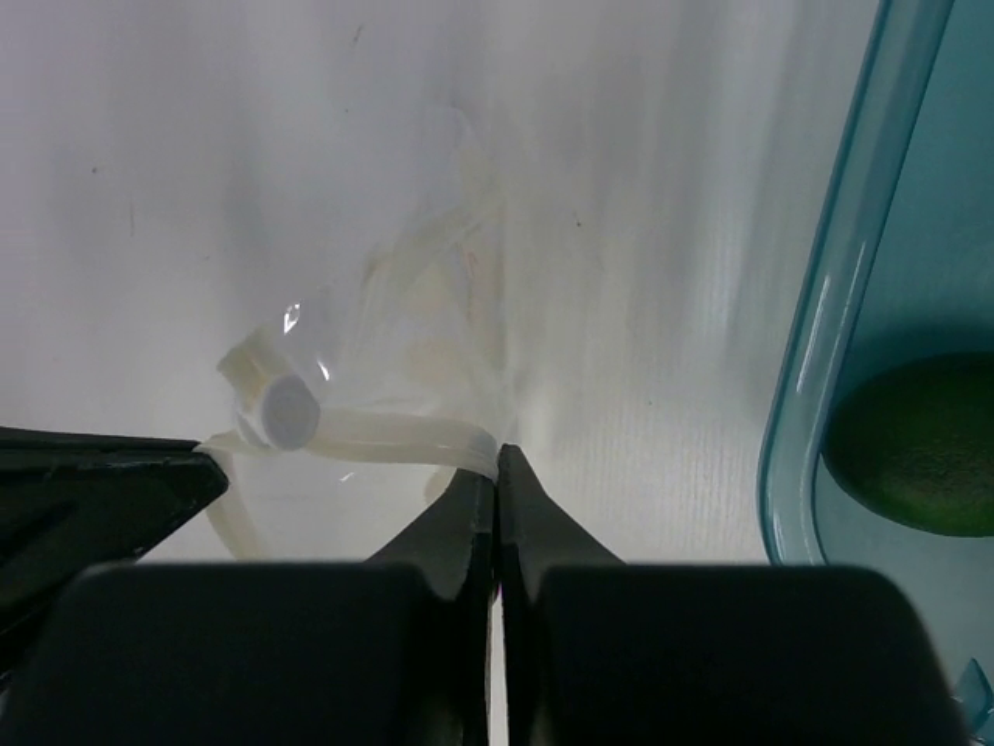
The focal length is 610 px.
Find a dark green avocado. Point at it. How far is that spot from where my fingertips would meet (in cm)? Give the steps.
Where the fingertips would meet: at (496, 459), depth ≈ 14.9 cm
Dark green avocado: at (909, 439), depth ≈ 18.9 cm
Ahead = object depth - fingertip depth = 18.9 - 14.9 = 4.0 cm
Right of the fingertips ≈ 12.9 cm
Down from the fingertips ≈ -0.1 cm
Straight-line distance = sqrt(ahead^2 + right^2 + down^2) = sqrt(4.0^2 + 12.9^2 + (-0.1)^2) = 13.5 cm
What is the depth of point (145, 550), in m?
0.163
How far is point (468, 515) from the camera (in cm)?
9.8
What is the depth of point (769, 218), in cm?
23.0
